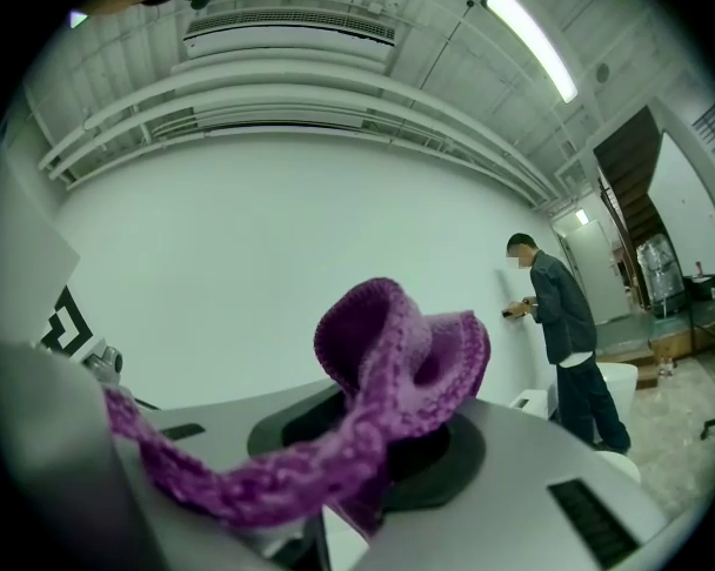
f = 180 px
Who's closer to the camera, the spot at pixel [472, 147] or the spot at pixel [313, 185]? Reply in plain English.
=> It looks like the spot at pixel [313, 185] is nearer.
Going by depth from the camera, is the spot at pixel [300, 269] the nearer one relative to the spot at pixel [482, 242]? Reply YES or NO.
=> YES
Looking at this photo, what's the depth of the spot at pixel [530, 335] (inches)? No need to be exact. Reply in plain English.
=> 40 inches or so.
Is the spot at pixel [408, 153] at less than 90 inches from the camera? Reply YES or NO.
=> YES
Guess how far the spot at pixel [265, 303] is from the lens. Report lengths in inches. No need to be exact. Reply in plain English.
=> I'd estimate 27 inches.
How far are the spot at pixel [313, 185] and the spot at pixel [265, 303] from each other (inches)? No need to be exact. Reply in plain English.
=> I get 29 inches.
